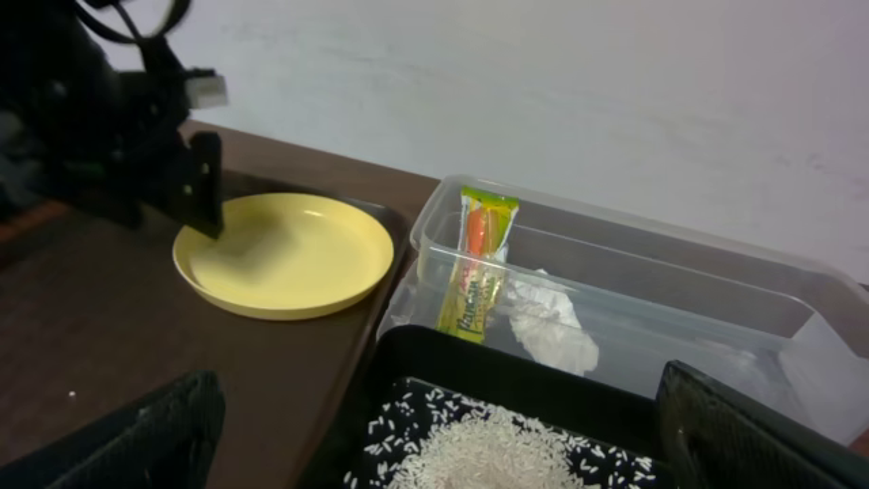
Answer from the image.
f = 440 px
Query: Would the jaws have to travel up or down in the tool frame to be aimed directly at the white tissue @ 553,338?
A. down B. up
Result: A
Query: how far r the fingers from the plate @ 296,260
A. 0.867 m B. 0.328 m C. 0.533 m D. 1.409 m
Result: B
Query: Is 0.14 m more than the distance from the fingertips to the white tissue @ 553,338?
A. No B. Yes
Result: A
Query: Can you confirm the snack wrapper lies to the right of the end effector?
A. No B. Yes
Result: B
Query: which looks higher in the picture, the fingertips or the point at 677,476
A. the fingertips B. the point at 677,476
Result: A
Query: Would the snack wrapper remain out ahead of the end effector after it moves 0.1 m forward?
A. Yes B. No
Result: A
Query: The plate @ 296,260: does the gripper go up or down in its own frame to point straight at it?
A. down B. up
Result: A
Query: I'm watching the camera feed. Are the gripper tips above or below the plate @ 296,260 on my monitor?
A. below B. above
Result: A
